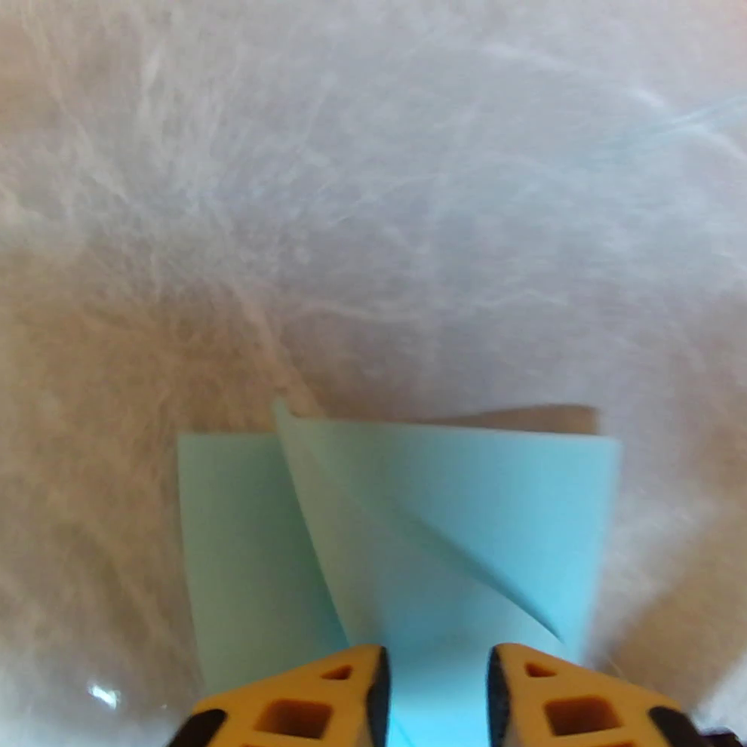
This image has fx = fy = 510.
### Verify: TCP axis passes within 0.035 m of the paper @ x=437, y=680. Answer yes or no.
yes

